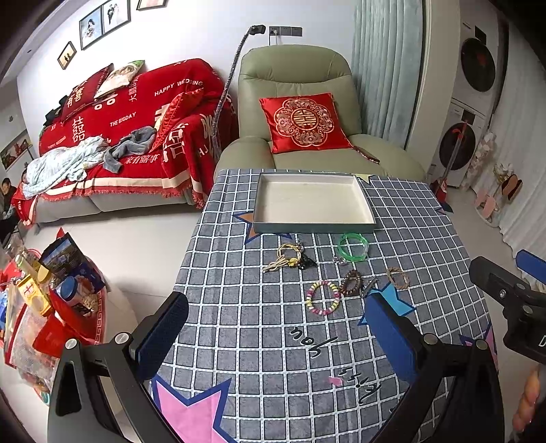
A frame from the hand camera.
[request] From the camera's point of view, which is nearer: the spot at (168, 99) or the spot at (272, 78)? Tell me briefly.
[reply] The spot at (272, 78) is nearer.
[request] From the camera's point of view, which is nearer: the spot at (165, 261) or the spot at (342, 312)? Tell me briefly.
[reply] The spot at (342, 312) is nearer.
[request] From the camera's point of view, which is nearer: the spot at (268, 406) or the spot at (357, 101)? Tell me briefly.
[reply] The spot at (268, 406) is nearer.
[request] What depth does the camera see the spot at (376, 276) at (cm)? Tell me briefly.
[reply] I'd say 40.2 cm.
